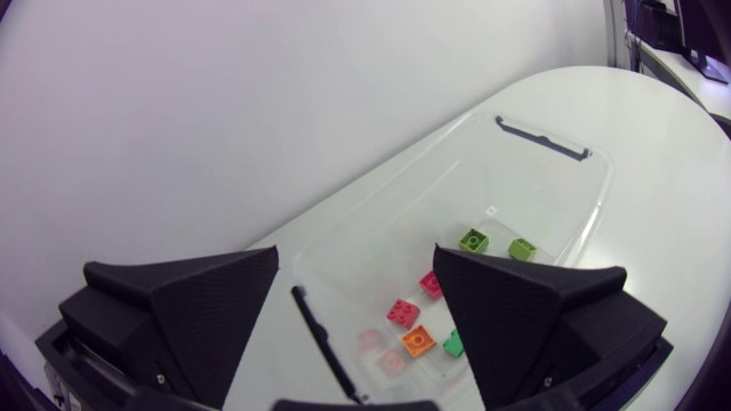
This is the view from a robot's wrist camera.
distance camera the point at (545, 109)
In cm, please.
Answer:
around 46.8cm
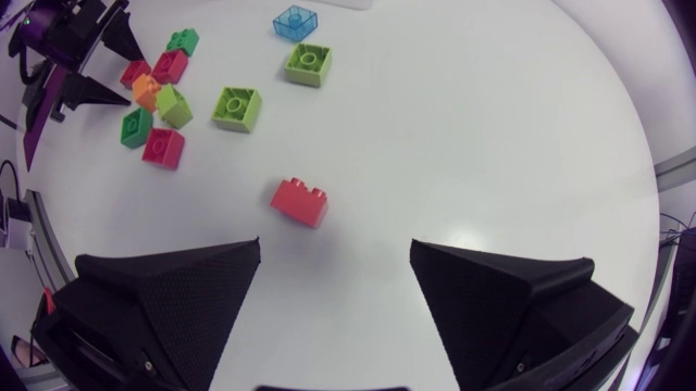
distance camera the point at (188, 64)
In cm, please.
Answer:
around 21.7cm
